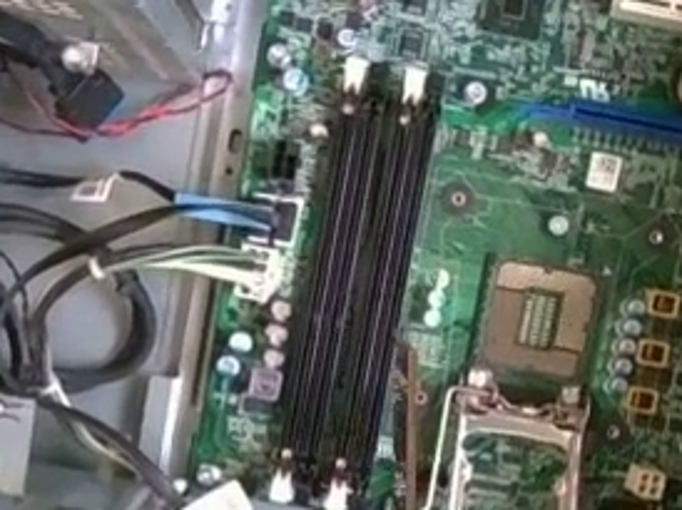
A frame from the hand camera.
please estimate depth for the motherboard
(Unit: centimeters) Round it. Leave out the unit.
36
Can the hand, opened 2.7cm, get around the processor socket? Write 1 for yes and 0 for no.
0
